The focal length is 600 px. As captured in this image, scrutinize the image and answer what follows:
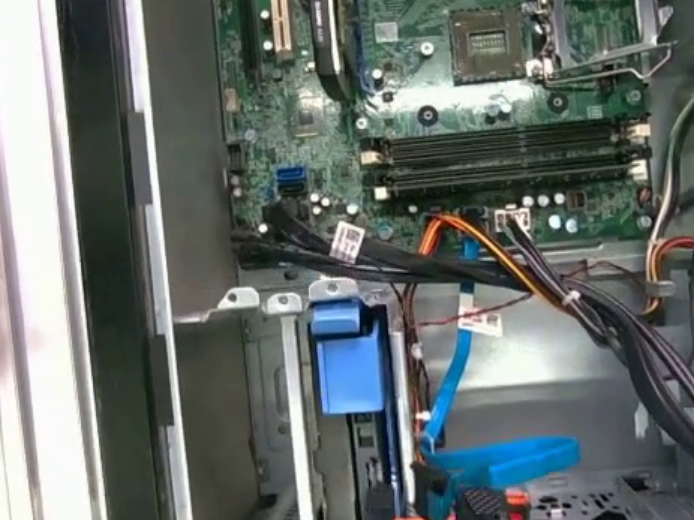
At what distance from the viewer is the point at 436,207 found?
32.5 centimetres

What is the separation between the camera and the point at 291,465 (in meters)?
0.364

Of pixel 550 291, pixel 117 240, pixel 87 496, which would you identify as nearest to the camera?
pixel 117 240

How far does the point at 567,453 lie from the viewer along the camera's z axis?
198 millimetres

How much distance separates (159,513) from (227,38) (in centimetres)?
27.1

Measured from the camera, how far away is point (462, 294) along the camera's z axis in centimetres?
30.1

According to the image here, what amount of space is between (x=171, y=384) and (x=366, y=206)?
176 millimetres

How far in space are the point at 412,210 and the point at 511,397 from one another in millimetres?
130

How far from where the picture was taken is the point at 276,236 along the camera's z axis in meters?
0.341

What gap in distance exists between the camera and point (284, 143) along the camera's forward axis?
35.7 cm

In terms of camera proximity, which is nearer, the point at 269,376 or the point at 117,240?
the point at 117,240

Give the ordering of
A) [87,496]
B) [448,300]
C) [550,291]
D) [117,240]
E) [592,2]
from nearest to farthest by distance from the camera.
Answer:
[117,240], [550,291], [448,300], [592,2], [87,496]

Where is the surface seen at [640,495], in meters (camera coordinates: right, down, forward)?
(0.168, 0.134, 0.321)

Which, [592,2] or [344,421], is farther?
[592,2]

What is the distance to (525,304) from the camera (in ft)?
1.163

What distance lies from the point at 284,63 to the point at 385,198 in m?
0.104

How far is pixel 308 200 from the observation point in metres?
0.352

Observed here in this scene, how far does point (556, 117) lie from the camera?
33.8 cm

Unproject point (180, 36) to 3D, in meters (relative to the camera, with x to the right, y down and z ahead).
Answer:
(-0.078, -0.106, 0.291)

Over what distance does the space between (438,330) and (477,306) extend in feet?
0.200

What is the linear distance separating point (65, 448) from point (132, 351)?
0.781 ft

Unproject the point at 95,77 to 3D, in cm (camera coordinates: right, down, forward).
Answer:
(-8.3, -6.0, 20.5)

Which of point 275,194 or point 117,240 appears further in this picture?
point 275,194
